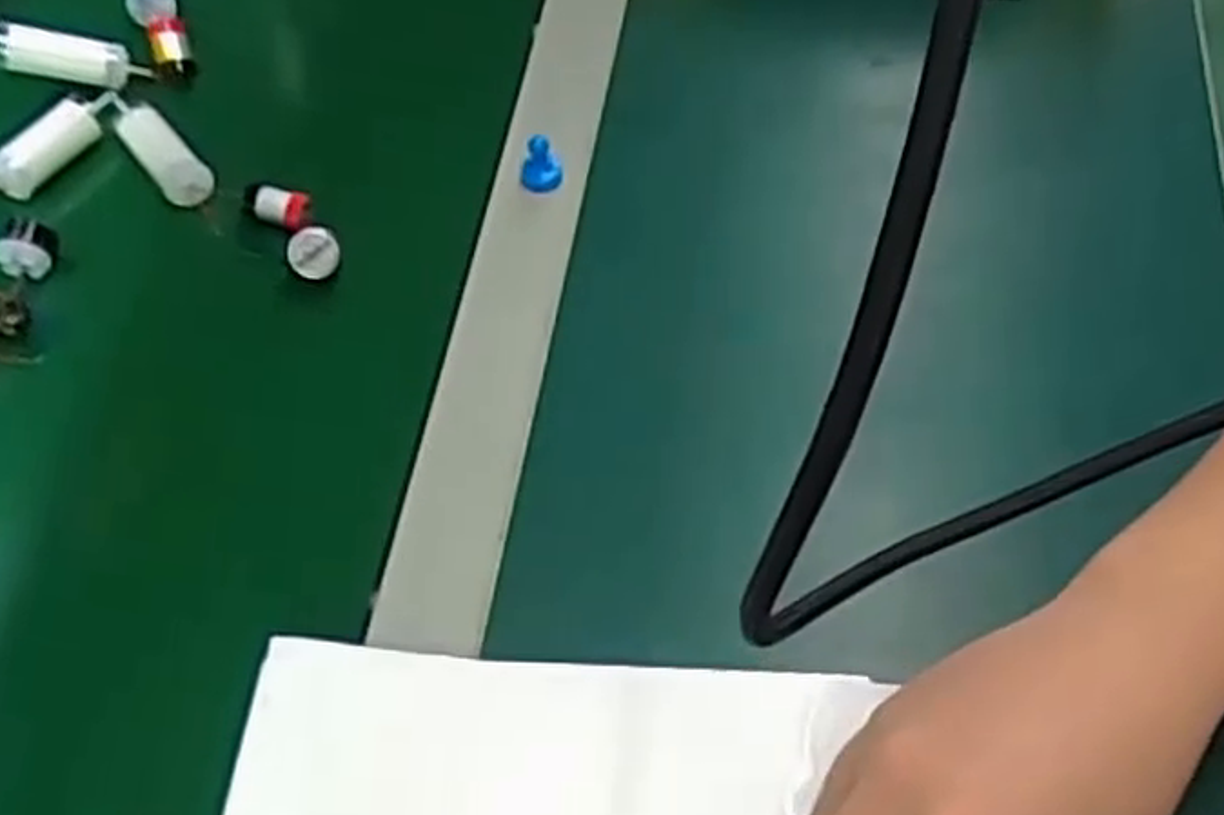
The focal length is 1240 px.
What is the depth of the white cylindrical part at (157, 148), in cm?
54.8
